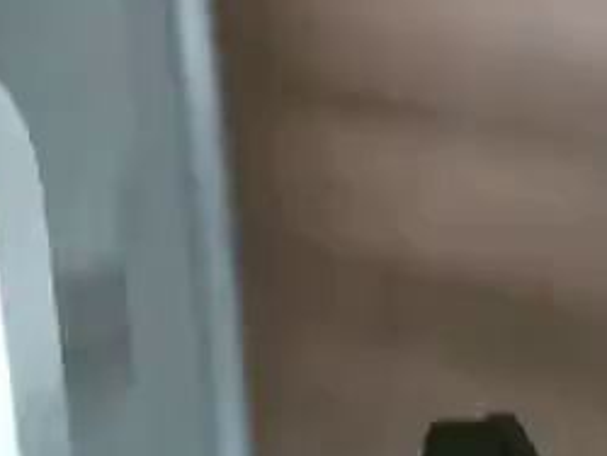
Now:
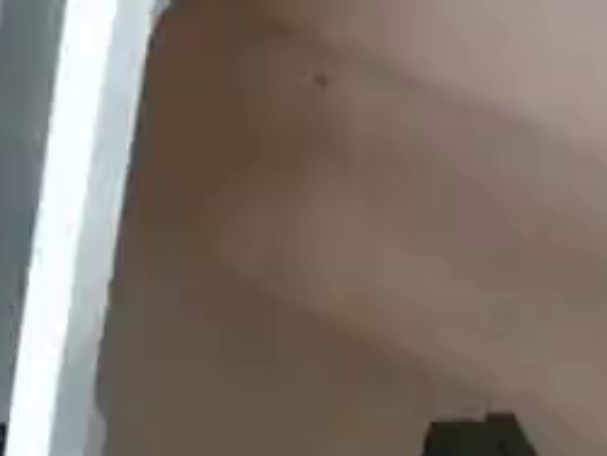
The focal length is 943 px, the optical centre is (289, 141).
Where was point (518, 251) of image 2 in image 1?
out of view
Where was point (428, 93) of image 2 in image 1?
out of view
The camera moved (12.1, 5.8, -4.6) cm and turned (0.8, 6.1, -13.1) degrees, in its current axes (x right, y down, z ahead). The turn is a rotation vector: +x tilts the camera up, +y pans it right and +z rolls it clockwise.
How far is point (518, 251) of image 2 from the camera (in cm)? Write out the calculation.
Match in image 1: out of view, so can't triangulate
Depth ≈ 36.3 cm
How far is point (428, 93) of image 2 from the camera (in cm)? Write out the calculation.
Match in image 1: out of view, so can't triangulate
Depth ≈ 36.6 cm
